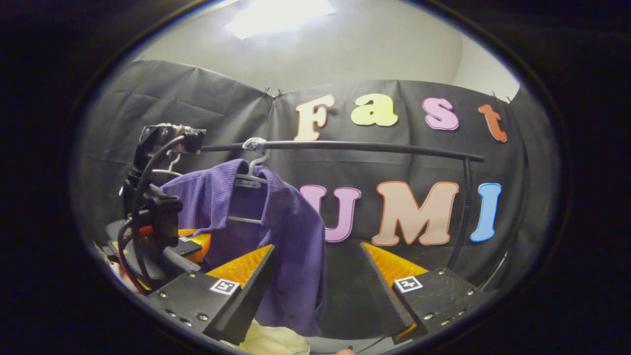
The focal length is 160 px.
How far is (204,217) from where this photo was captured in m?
0.226

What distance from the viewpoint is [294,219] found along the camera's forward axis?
0.346 meters

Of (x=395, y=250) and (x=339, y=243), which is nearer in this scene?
(x=395, y=250)

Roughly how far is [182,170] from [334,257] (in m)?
0.879

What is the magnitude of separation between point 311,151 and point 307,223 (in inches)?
19.76

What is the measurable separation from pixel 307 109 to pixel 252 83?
64.2cm

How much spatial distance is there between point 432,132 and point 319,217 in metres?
0.646

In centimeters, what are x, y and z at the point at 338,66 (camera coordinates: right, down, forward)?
(15.2, -91.9, 81.8)

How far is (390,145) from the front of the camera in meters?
0.261

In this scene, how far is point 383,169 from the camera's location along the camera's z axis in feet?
1.977

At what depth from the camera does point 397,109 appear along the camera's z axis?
626 millimetres

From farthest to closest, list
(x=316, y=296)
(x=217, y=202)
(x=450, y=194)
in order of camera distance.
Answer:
(x=450, y=194)
(x=316, y=296)
(x=217, y=202)

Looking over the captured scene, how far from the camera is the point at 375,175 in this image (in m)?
0.614

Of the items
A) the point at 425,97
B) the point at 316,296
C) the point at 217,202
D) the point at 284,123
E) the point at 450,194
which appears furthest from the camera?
the point at 284,123

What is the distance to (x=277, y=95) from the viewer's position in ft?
3.545

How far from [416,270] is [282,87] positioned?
144.3 centimetres

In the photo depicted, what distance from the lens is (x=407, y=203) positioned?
52.9cm

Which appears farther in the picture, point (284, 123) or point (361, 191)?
point (284, 123)

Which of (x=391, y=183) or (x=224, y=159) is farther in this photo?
(x=224, y=159)

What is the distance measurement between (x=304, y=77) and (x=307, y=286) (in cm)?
138.1

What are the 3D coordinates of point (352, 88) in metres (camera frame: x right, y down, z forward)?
(0.217, -0.642, 0.774)

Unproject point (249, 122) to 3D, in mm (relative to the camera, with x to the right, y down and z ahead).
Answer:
(-438, -442, 890)

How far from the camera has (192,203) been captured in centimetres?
21.3
